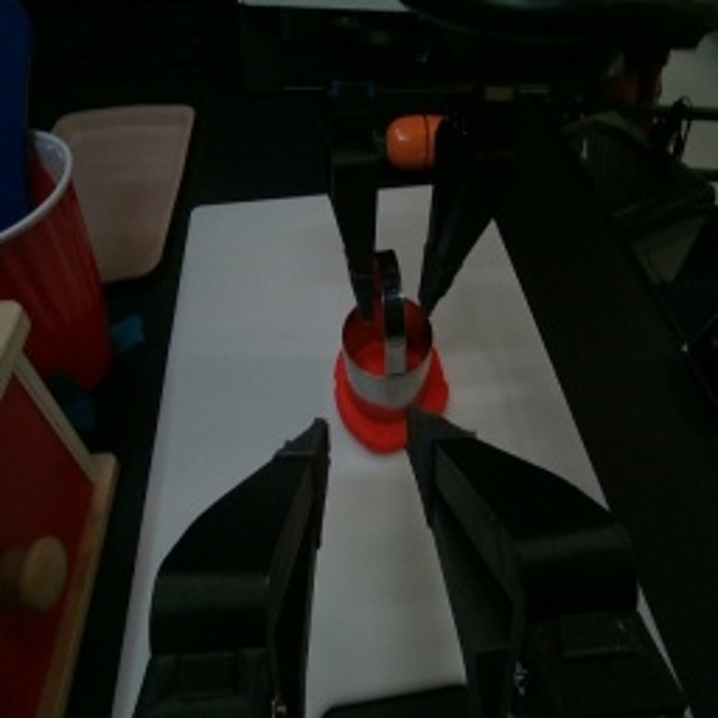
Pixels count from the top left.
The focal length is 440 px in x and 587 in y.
depth reading for the cutter: 237 millimetres
est. distance the spot at (626, 441) to the spot at (164, 340): 323 millimetres
camera-to-spot at (175, 567) distance: 72 millimetres
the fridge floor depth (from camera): no fridge floor visible
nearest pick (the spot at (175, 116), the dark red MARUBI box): not in frame
